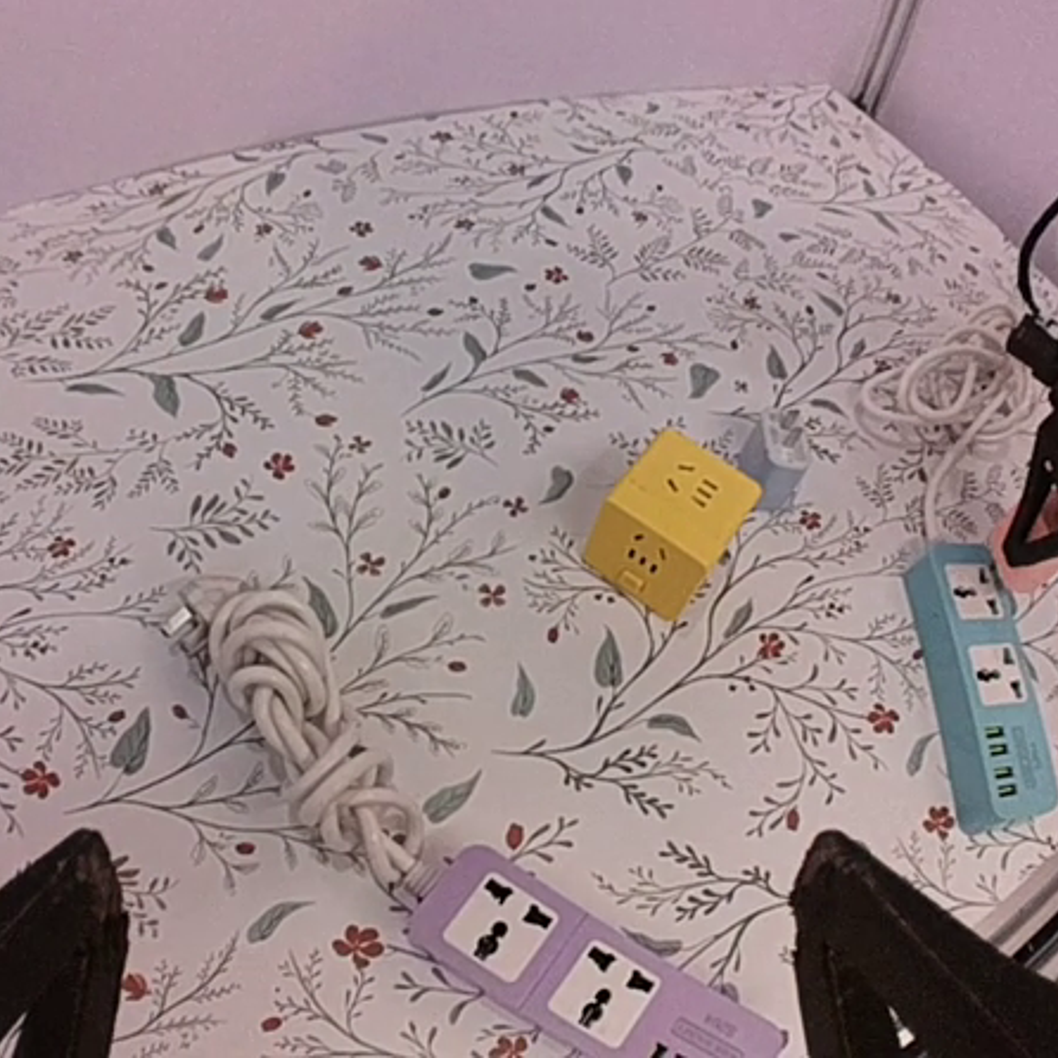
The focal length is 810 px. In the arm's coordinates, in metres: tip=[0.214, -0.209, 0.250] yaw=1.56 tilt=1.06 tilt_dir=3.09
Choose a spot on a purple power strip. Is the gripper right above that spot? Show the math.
Purple power strip: at (553, 964)
Spot straight below the gripper: (405, 956)
Error right in the picture ≈ 0.056 m
Error up in the picture ≈ -0.004 m
Picture right, in the arm's axes = (cos(yaw), sin(yaw)) = (cos(1.56), sin(1.56)) = (0.011, 1.000)
Picture up, in the arm's axes = (-sin(yaw), cos(yaw)) = (-1.000, 0.011)
Move = error right · picture right + error up · picture up = 0.056 · (0.011, 1.000) + (-0.004) · (-1.000, 0.011) = (0.005, 0.056) m
New position = tip + move = (0.214, -0.209) + (0.005, 0.056) = (0.219, -0.153) m
Length of the move = √(0.005² + 0.056²) = 0.056 m
Lined up (within 0.02 m)? 0.056 ≥ 0.02, so no
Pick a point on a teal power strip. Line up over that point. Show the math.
Teal power strip: at (980, 679)
Spot straight below the gripper: (405, 956)
Error right in the picture ≈ 0.289 m
Error up in the picture ≈ 0.109 m
Picture right, in the arm's axes = (cos(yaw), sin(yaw)) = (cos(1.56), sin(1.56)) = (0.011, 1.000)
Picture up, in the arm's axes = (-sin(yaw), cos(yaw)) = (-1.000, 0.011)
Move = error right · picture right + error up · picture up = 0.289 · (0.011, 1.000) + 0.109 · (-1.000, 0.011) = (-0.106, 0.290) m
New position = tip + move = (0.214, -0.209) + (-0.106, 0.290) = (0.108, 0.081) m
Length of the move = √((-0.106)² + 0.290²) = 0.309 m
Already lined up (within 0.02 m)? 0.309 ≥ 0.02, so no
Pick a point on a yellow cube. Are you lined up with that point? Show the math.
Yellow cube: at (677, 511)
Spot straight below the gripper: (405, 956)
Error right in the picture ≈ 0.117 m
Error up in the picture ≈ 0.187 m
Picture right, in the arm's axes = (cos(yaw), sin(yaw)) = (cos(1.56), sin(1.56)) = (0.011, 1.000)
Picture up, in the arm's axes = (-sin(yaw), cos(yaw)) = (-1.000, 0.011)
Move = error right · picture right + error up · picture up = 0.117 · (0.011, 1.000) + 0.187 · (-1.000, 0.011) = (-0.186, 0.119) m
New position = tip + move = (0.214, -0.209) + (-0.186, 0.119) = (0.028, -0.090) m
Length of the move = √((-0.186)² + 0.119²) = 0.221 m
Lined up (within 0.02 m)? 0.221 ≥ 0.02, so no
